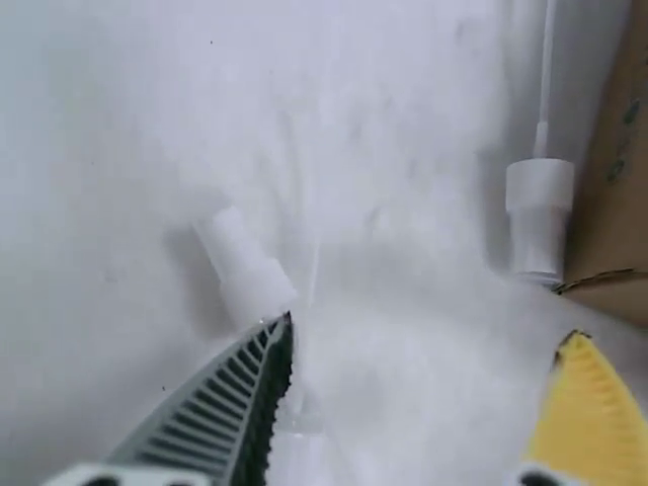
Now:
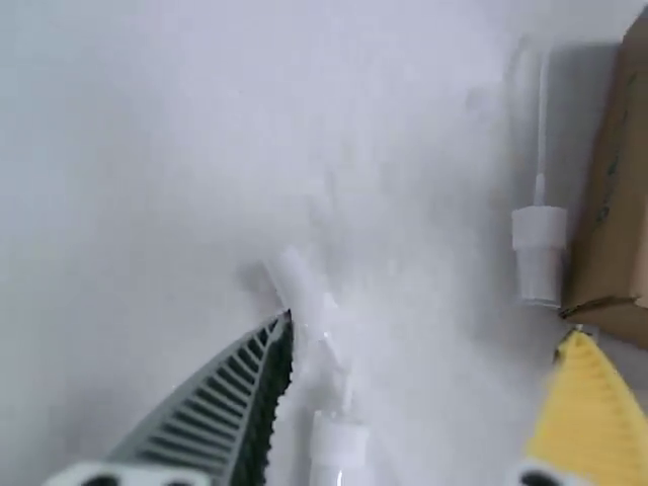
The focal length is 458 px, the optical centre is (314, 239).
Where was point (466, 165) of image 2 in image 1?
[453, 107]
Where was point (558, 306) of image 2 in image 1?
[558, 280]
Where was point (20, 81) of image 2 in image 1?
out of view
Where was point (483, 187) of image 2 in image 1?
[473, 135]
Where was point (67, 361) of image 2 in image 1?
out of view
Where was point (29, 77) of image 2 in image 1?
out of view
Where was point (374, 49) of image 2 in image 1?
out of view
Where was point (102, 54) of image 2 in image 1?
out of view
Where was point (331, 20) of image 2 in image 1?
out of view
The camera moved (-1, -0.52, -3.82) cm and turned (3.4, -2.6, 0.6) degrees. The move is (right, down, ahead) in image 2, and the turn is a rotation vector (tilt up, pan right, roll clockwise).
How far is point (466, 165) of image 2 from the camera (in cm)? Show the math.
Match in image 1: (453, 107)
Lens distortion: small
With the camera's turn undone = (453, 107) rotated by (-3.4, 2.6, -0.6) degrees = (472, 133)
Disparity in y = 133 - 165 = -32 px
Pixels from centre = 133 - 239 = -106 px
Depth = (focal length * move down - pixels from centre * move ahead) / disparity = (458 * (-0.52) - (-106) * (-3.82)) / (-32) = (-238.16 - 404.92) / (-32) = -643.08 / (-32) = 20.1 cm
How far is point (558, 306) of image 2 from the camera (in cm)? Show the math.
Match in image 1: (558, 280)
Lens distortion: small
With the camera's turn undone = (558, 280) rotated by (-3.4, 2.6, -0.6) degrees = (588, 306)
Disparity in x = 588 - 558 = 30 px
Pixels from centre = 588 - 314 = 274 px
Depth = (focal length * move right - pixels from centre * move ahead) / disparity = (458 * (-1) - 274 * (-3.82)) / 30 = (-458 - (-1046.68)) / 30 = 588.68 / 30 = 19.6 cm
